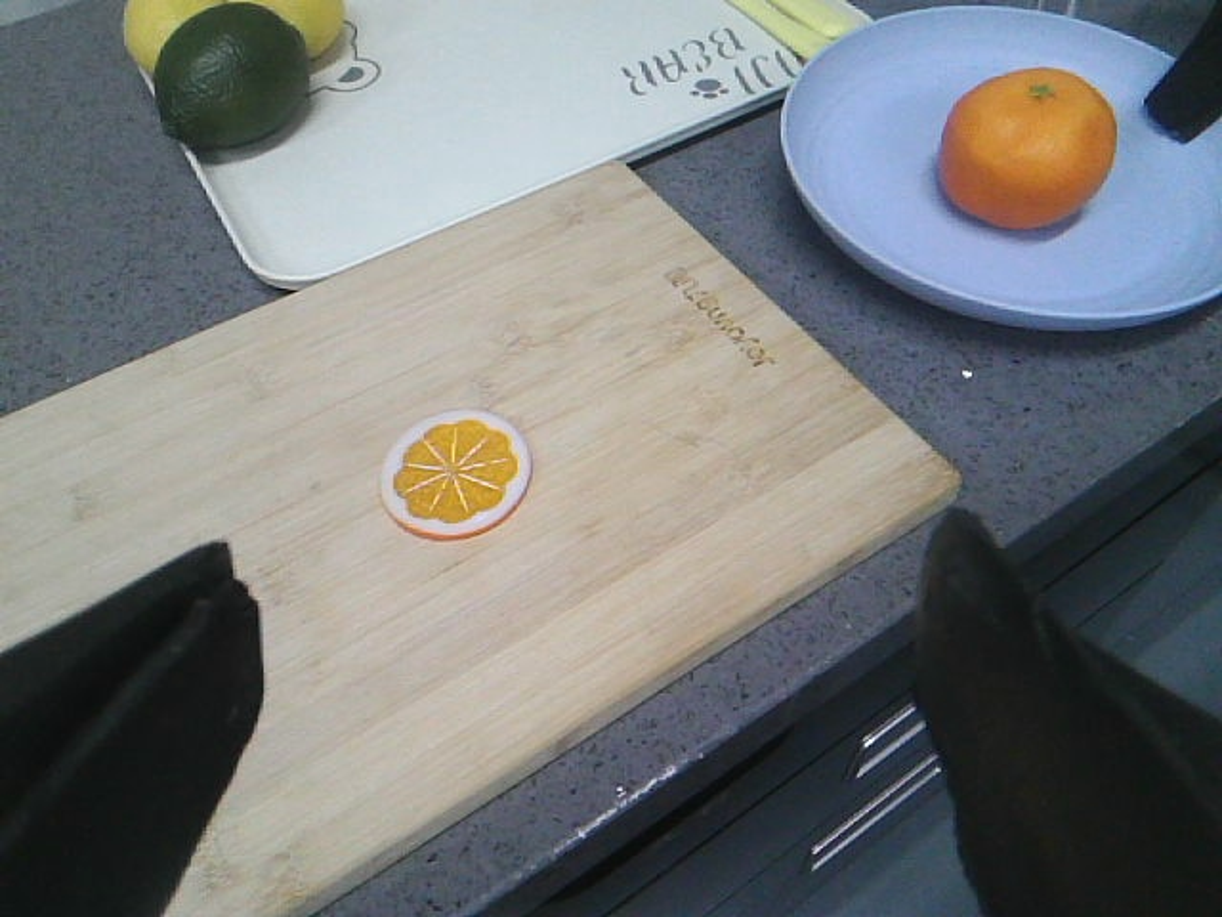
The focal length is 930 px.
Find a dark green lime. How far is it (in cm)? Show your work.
Pixel: (231, 75)
Endpoints: (156, 93), (306, 56)
Span in the image = sqrt((306 - 156)**2 + (93 - 56)**2) = 154 px
True span ~ 7.8 cm
Distance from the camera = focal length * true span / span in the image = 930 * 7.8 / 154 = 47.1 cm
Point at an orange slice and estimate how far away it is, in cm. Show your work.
Pixel: (455, 472)
Endpoints: (382, 499), (528, 450)
Span in the image = sqrt((528 - 382)**2 + (499 - 450)**2) = 154 px
True span ~ 5.8 cm
Distance from the camera = focal length * true span / span in the image = 930 * 5.8 / 154 = 35.0 cm
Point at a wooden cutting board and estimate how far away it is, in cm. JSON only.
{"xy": [718, 469], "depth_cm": 35.6}
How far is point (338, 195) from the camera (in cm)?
49.1
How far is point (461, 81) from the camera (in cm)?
55.3
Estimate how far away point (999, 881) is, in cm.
8.5
